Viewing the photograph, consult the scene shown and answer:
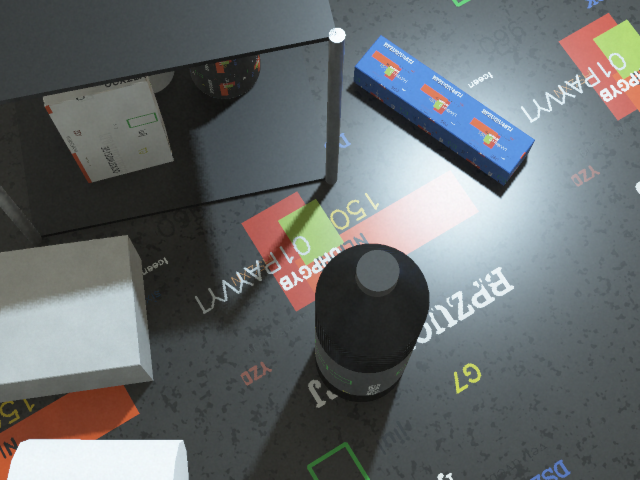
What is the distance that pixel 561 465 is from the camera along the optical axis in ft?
3.362

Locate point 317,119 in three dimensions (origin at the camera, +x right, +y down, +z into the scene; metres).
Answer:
(-0.003, -0.124, 1.122)

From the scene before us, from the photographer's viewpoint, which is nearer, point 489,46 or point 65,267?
point 65,267

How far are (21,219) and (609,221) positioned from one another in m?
0.576

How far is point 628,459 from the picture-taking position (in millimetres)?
1027

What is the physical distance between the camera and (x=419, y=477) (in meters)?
1.021

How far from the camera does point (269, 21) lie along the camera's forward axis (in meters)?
0.819

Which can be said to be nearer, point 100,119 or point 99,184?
point 100,119

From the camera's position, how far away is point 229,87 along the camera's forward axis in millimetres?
1099

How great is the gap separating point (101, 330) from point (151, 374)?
0.085m

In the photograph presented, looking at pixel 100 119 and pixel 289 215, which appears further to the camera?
pixel 289 215

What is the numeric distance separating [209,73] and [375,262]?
1.272 ft

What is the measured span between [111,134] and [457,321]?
1.237ft

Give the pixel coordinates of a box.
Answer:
[111, 127]

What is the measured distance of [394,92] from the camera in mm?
1098

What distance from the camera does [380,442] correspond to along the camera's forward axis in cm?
103.0

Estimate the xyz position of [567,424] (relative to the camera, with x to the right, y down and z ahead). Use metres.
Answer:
(0.236, 0.176, 1.036)

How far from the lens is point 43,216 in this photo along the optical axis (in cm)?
108.9
